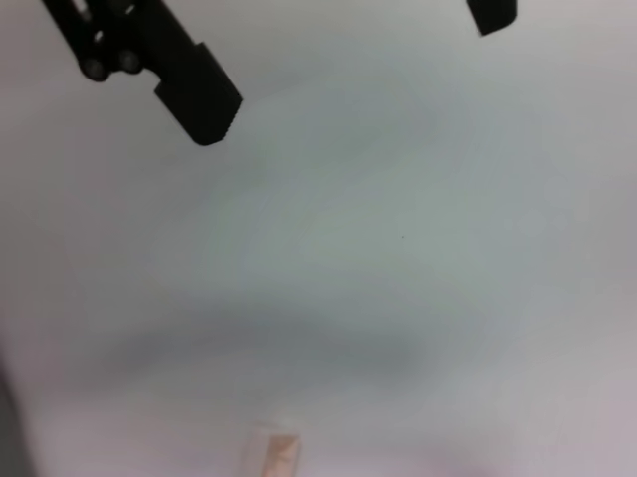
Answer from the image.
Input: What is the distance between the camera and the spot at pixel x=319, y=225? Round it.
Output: The spot at pixel x=319, y=225 sits about 22cm away.
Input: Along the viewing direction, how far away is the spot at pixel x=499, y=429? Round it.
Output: 20cm, roughly.
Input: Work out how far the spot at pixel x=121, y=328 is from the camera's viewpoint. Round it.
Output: Its depth is about 22cm.
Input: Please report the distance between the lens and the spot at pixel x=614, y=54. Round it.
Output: About 22cm.
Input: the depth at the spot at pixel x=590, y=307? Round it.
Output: Roughly 21cm from the viewpoint.
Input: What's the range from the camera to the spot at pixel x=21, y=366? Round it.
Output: Depth: 22cm.
